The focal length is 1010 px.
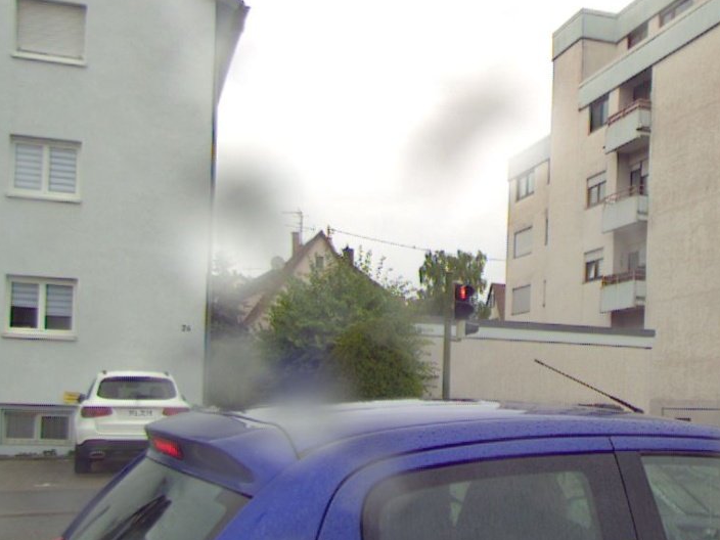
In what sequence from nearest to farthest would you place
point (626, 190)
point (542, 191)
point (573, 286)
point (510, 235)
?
point (626, 190) → point (573, 286) → point (542, 191) → point (510, 235)

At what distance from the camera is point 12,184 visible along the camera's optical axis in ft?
68.8

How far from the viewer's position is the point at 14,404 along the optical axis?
20.6m

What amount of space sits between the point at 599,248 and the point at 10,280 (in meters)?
22.1

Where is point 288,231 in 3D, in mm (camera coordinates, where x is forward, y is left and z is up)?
(70171, 4594, 2355)

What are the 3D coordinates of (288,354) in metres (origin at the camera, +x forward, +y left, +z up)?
(17.91, 1.20, -1.44)

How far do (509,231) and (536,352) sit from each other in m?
32.0

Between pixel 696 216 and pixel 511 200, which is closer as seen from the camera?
pixel 696 216

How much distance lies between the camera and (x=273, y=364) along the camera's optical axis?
62.6ft

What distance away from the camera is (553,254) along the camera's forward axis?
4068 cm

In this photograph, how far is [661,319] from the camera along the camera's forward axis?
31701mm

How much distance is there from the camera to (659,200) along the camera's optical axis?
106 feet

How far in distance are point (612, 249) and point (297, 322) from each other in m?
20.5

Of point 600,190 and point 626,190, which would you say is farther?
point 600,190

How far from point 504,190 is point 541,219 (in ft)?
17.5

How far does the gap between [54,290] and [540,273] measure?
29.8 meters

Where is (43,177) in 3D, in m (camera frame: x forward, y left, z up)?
(21.22, 6.16, 1.69)

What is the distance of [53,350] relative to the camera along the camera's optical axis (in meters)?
20.7

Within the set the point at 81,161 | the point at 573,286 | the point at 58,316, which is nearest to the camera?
the point at 81,161

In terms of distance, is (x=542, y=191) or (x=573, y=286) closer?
(x=573, y=286)

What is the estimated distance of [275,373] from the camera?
60.8 ft

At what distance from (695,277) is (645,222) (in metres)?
3.90

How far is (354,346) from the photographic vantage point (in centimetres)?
1676
